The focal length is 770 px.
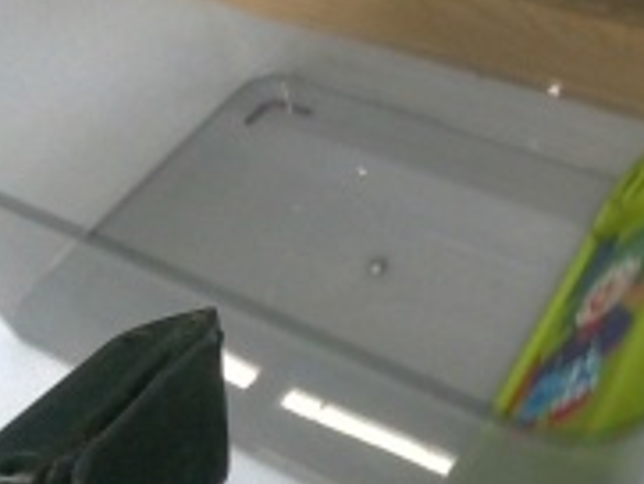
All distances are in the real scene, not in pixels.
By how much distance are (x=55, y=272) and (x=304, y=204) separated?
0.121 meters

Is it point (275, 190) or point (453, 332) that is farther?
point (275, 190)

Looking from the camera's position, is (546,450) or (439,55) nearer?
(546,450)

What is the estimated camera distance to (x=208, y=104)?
0.354m

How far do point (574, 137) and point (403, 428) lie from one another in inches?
7.67

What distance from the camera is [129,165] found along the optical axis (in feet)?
1.073

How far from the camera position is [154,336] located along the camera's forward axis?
0.288 ft

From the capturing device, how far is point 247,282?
290 mm

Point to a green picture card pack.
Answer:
(638, 286)

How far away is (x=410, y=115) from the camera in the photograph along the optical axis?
1.113ft

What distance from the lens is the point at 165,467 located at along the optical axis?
8.0 centimetres

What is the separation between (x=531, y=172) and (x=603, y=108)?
41mm

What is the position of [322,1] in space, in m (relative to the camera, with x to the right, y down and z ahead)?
(0.002, -0.099, 0.336)

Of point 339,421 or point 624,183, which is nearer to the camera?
point 339,421

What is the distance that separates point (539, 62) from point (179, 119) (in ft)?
0.492

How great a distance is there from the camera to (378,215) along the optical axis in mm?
304

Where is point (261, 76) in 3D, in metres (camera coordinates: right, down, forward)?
(-0.025, -0.075, 0.372)

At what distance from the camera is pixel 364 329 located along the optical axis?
270 millimetres
